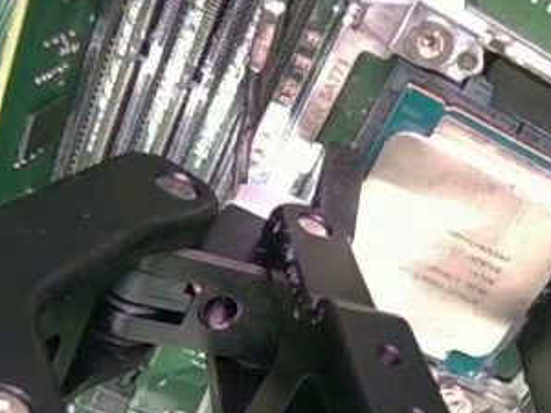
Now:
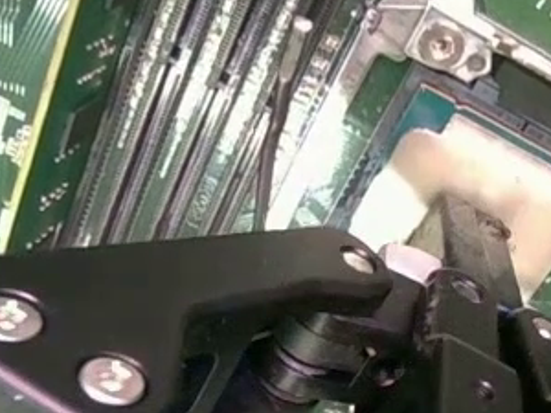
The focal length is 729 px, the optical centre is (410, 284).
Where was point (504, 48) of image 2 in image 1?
[497, 45]
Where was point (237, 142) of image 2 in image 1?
[213, 145]
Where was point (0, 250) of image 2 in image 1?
out of view
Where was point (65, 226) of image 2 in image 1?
hidden
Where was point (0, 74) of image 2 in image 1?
out of view
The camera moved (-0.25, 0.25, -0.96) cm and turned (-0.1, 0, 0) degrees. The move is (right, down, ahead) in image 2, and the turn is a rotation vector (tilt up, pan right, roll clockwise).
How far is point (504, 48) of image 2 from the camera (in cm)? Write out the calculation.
Match in image 1: (497, 45)
Lens distortion: small
Without the rotation = (497, 45) rotated by (0.1, 0, 0) degrees = (497, 44)
Parallax in x = 497 − 504 = -7 px, too small to triangulate
Depth by eye ≈ 13.9 cm
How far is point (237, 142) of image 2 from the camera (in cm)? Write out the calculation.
Match in image 1: (213, 145)
Lens distortion: small
Without the rotation = (213, 145) rotated by (0.1, 0, 0) degrees = (213, 144)
Parallax in x = 213 − 237 = -24 px
Pixels from centre = 213 − 410 = -197 px
Depth = (focal length × move right − pixels from centre × move ahead) ÷ parallax = (729 × (-0.25) − (-197) × (-0.96)) ÷ (-24) = (-182.25 − 189.12) ÷ (-24) = -371.37 ÷ (-24) = 15.5 cm
